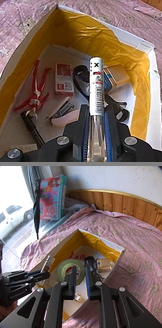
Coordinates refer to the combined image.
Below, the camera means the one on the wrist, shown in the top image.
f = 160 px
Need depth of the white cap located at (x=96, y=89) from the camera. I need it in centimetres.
Around 12.1 centimetres.

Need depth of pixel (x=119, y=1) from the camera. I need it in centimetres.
Around 61.0 centimetres.

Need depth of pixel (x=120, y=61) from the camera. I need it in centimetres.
Around 36.8 centimetres.

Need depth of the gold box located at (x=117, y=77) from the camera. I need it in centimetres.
Around 33.0 centimetres.

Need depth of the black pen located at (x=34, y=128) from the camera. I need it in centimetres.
Around 26.0 centimetres.

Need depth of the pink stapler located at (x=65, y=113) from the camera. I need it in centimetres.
Around 28.7 centimetres.

